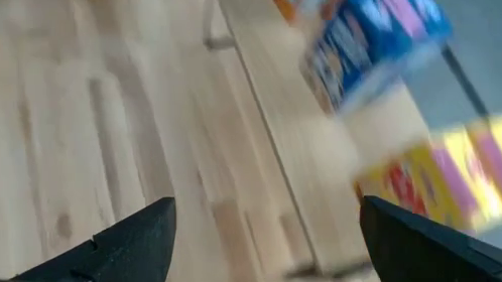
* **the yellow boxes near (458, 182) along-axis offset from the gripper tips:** 11.8 centimeters
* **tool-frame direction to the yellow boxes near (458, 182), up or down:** down
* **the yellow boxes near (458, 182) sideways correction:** 14.7 centimeters right
